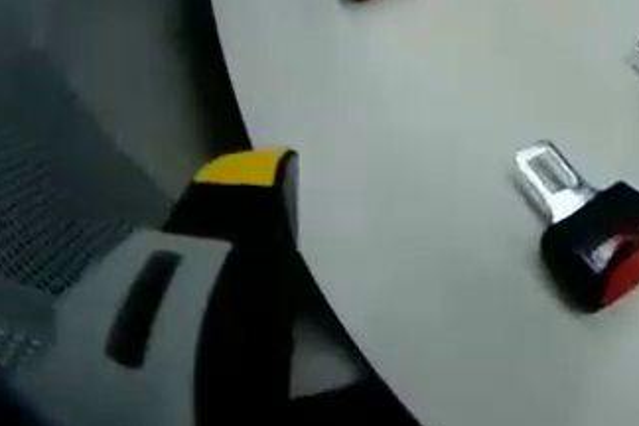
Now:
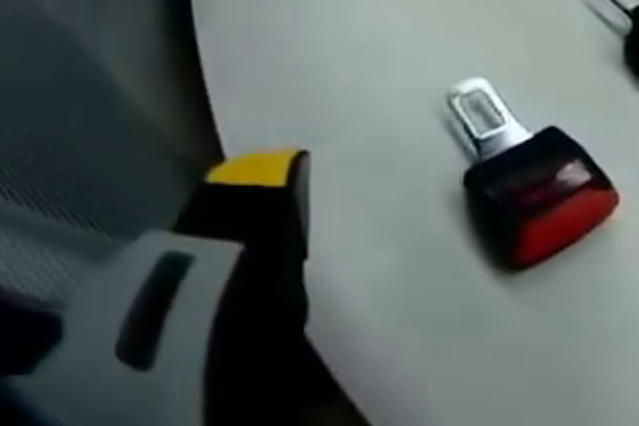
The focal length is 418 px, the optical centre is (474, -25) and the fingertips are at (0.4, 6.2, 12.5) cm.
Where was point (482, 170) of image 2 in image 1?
[559, 226]
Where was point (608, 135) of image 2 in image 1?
out of view
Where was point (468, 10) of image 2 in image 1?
[520, 71]
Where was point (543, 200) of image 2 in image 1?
[615, 248]
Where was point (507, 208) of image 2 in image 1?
[584, 257]
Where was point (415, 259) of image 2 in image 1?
[485, 304]
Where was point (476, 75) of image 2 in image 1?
[541, 141]
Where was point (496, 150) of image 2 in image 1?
[569, 207]
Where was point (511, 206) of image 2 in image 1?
[588, 255]
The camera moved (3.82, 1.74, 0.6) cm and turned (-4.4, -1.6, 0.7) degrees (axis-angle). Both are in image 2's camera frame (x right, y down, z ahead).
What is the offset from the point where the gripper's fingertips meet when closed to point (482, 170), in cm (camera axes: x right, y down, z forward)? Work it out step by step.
Match in image 1: (559, 226)
Lens distortion: too large to triangulate
Estimated depth ≈ 14.7 cm
Right of the camera ≈ 0.3 cm
Down from the camera ≈ 7.4 cm
Offset = (right, down, depth) − fingertips = (0.3, 7.4, 14.7) − (0.4, 6.2, 12.5) = (-0.1, 1.2, 2.2) cm
Would closing now pinch that exact spot? no
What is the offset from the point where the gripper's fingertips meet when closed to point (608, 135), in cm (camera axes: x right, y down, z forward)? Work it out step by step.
Match in image 1: out of view, so can't triangulate
Estimated depth ≈ 17.9 cm
Right of the camera ≈ 6.3 cm
Down from the camera ≈ 7.5 cm
Offset = (right, down, depth) − fingertips = (6.3, 7.5, 17.9) − (0.4, 6.2, 12.5) = (5.9, 1.3, 5.4) cm
Would closing now pinch that exact spot? no
